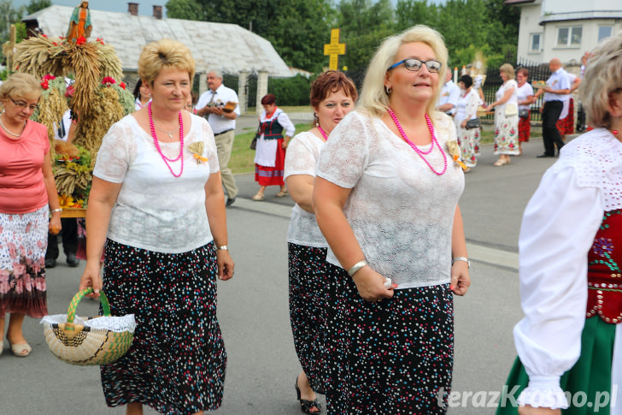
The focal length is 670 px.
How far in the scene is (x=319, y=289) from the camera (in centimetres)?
373

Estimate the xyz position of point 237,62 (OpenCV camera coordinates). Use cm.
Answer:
(-612, -1209, 5603)

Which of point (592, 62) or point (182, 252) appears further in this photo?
point (182, 252)

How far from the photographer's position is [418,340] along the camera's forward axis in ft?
8.96

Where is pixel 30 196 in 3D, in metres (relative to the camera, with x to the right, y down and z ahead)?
(-2.06, -0.08, 4.91)

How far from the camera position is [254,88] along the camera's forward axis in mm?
42094

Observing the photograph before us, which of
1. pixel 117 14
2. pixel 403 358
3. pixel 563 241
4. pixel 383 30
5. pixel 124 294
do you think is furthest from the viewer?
pixel 383 30

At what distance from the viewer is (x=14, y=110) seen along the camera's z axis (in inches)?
190

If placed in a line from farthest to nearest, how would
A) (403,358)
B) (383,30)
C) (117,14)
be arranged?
(383,30) → (117,14) → (403,358)

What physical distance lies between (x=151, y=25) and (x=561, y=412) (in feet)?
188

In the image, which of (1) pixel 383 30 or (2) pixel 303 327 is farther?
(1) pixel 383 30

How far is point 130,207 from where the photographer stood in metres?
3.36

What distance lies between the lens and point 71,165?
598cm

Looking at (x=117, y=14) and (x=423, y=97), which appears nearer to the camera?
(x=423, y=97)

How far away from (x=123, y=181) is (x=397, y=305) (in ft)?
5.03

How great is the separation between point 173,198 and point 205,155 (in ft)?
1.08

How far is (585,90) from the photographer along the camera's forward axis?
6.77ft

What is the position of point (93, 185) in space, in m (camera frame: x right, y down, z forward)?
(-1.09, -0.11, 3.35)

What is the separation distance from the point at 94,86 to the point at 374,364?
3927 mm

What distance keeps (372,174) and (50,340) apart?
1.68 m

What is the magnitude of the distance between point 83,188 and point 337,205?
3942 mm

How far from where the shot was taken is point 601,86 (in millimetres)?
1991

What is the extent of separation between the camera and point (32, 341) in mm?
5215
